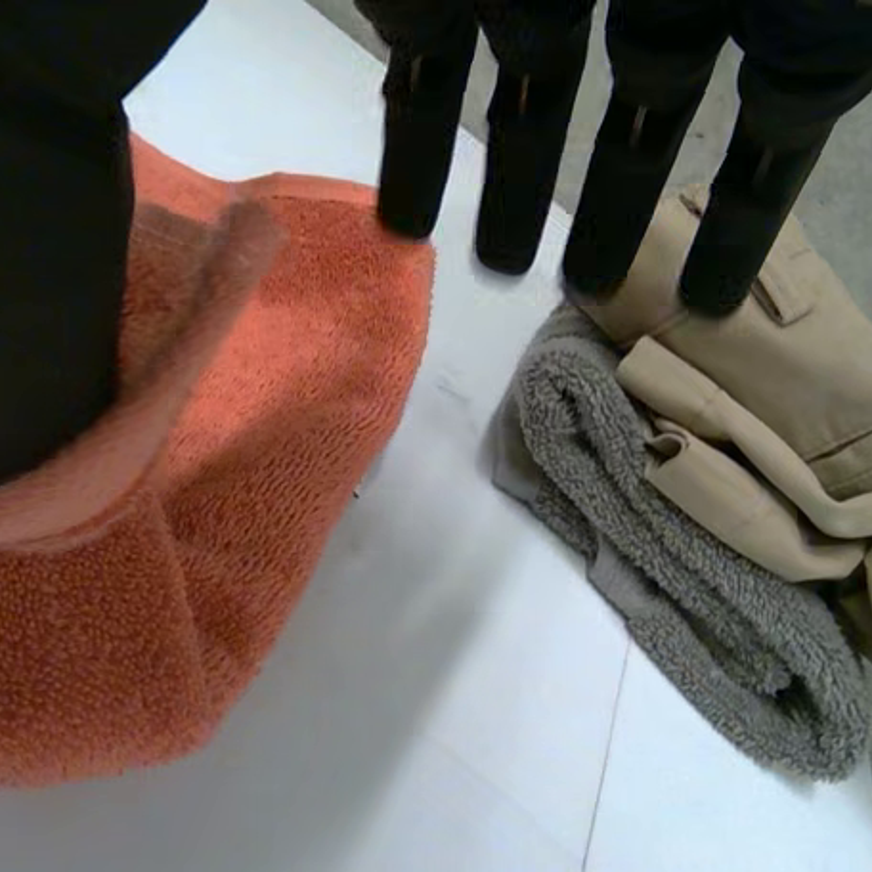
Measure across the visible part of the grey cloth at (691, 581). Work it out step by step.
Physical size ≈ 18.3 cm
Edges: (517, 370), (848, 771)
Size in pixels = sqrt((848 - 517)^2 + (771 - 370)^2) = 520 px
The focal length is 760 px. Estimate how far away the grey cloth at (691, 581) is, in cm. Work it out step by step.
Distance from the camera = focal length * physical size / size in pixels = 760 * 18.3 / 520 = 26.7 cm
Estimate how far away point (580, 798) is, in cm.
21.9
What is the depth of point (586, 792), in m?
0.222
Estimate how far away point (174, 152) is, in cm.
33.9
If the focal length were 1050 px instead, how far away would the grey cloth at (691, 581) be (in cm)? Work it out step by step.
Distance from the camera = focal length * physical size / size in pixels = 1050 * 18.3 / 520 = 37.0 cm
